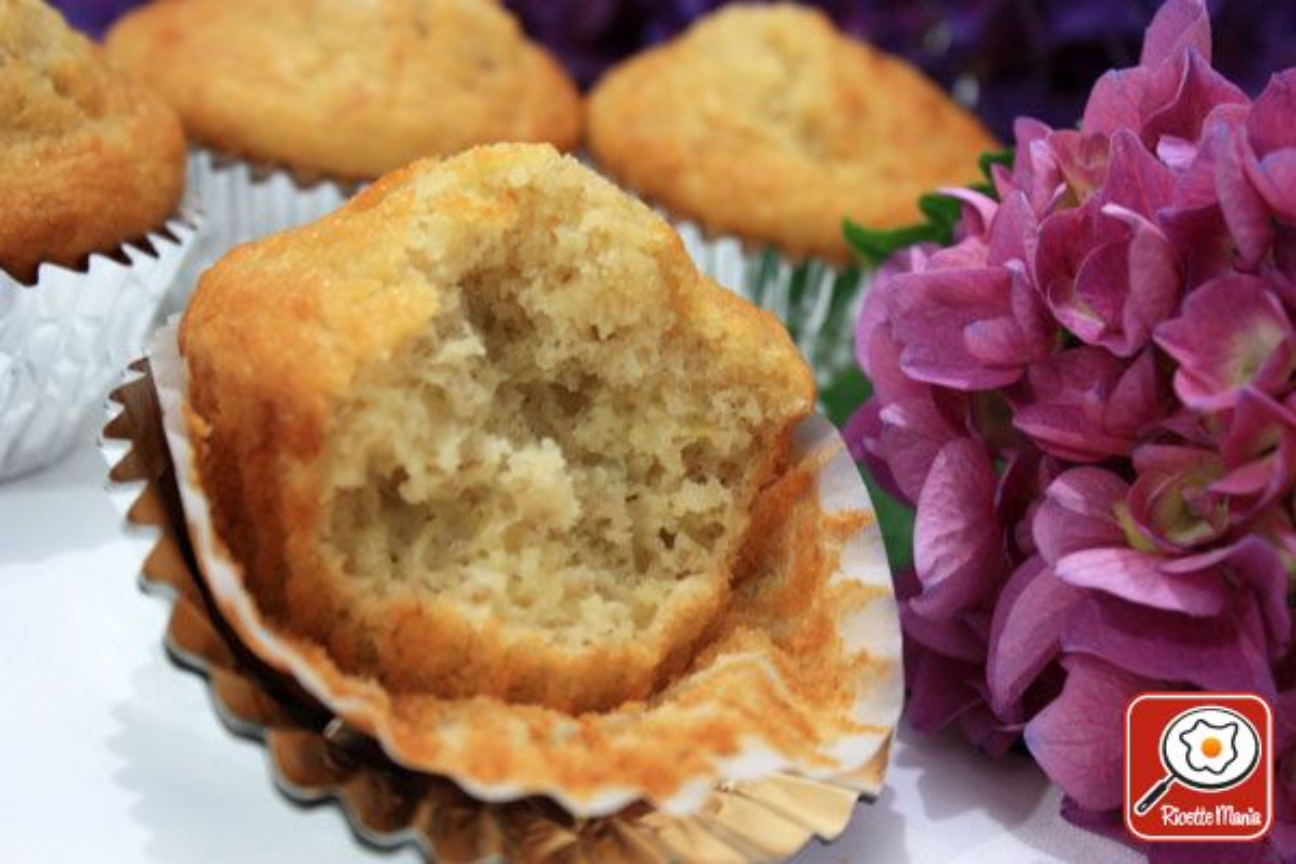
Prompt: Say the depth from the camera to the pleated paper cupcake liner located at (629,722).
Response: 9.2 in

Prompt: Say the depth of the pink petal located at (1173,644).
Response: 9.2 in

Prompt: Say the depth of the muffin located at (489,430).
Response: 9.6 in

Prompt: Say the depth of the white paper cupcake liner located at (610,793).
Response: 8.7 in

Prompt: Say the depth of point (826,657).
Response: 9.7 in

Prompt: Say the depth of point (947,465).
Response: 9.9 in

